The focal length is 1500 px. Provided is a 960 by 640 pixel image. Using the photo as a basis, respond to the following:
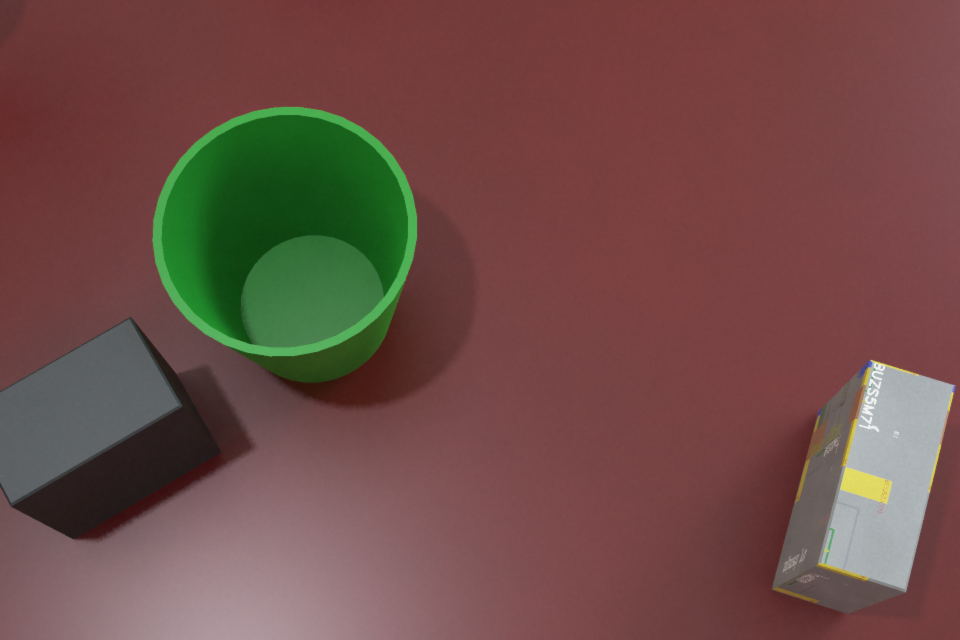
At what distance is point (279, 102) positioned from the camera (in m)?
0.618

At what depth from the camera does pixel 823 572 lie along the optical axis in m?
0.497

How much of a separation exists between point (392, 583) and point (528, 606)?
5.2 cm

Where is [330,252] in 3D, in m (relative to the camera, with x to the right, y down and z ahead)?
(-0.059, -0.027, 0.596)

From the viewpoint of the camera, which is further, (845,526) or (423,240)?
(423,240)

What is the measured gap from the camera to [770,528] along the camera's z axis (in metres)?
0.570

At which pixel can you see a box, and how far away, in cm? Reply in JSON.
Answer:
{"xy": [97, 432], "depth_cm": 49.7}

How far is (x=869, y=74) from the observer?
623 mm

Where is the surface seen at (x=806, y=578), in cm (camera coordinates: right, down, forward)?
(11.3, 8.9, 51.7)

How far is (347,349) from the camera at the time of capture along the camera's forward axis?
1.704 feet

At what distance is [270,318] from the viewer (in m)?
0.589

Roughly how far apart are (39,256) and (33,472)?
13.4 centimetres

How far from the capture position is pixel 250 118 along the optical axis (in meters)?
0.517

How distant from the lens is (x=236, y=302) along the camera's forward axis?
58.5 centimetres

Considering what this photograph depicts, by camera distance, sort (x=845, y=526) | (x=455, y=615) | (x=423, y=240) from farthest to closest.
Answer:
(x=423, y=240), (x=455, y=615), (x=845, y=526)

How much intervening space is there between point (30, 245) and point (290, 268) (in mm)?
106

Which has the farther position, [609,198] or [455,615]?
[609,198]

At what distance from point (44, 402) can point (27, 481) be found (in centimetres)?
2.7
